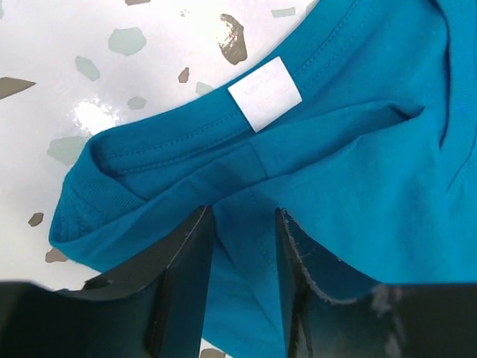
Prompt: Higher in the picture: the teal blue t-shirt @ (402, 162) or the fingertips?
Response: In the picture, the teal blue t-shirt @ (402, 162) appears higher than the fingertips.

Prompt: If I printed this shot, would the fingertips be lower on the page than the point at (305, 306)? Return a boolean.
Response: False.

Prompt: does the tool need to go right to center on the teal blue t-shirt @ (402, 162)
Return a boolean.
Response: True

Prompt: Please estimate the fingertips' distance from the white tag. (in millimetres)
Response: That's about 53 mm.

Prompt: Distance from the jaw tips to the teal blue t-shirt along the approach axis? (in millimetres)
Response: Still 20 mm.

